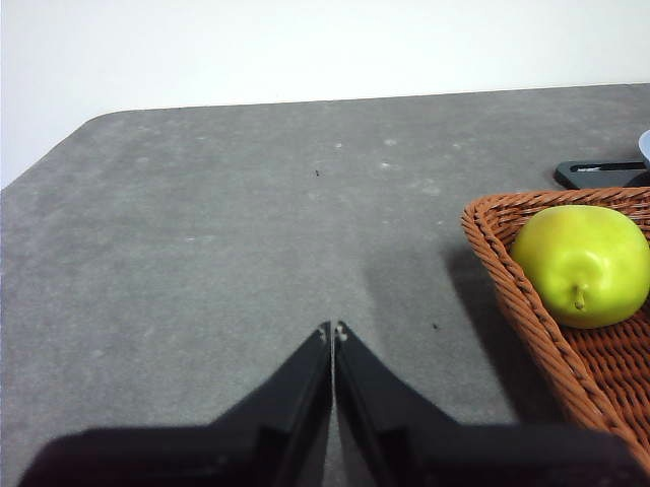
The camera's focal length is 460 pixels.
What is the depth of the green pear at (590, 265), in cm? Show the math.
Physical span ≈ 6.9 cm
Endpoints: (551, 207), (626, 317)
Span in the image = √((626 − 551)² + (317 − 207)²) = 133 px
Depth = focal length × physical span ÷ span in the image = 460 × 6.9 ÷ 133 = 23.9 cm
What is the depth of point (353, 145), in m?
0.571
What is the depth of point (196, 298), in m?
0.334
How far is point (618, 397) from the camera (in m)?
0.235
